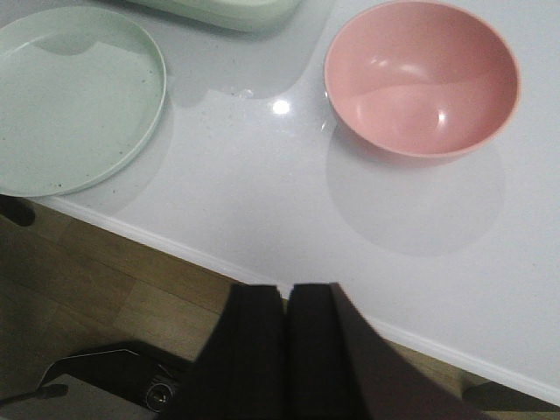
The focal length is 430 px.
**From where this photo was taken, how far away is pixel 451,383?
a: 544 mm
b: 1011 mm**
b

**Less than 190 mm from the camera: is that where pixel 438,131 is?
a: No
b: Yes**
a

**what is distance of pixel 373,240 to the camera
a: 138 mm
b: 319 mm
c: 210 mm
d: 485 mm**
b

**What's the depth to pixel 456,364?
a: 288 mm
b: 565 mm**
a

**Compute the depth of pixel 325,278 in camera coordinates.
a: 92 mm
b: 138 mm
c: 311 mm
d: 207 mm**
c

**What is the distance between pixel 373,240 and pixel 412,205, measured point to point?
a: 19 mm
b: 9 mm
c: 42 mm**
c

**Work out how far pixel 474,306 is from the camera's viewpoint.
a: 507 mm
b: 299 mm**
b

**What's the camera depth reading for pixel 412,205?
a: 199 mm
b: 328 mm
c: 121 mm**
b

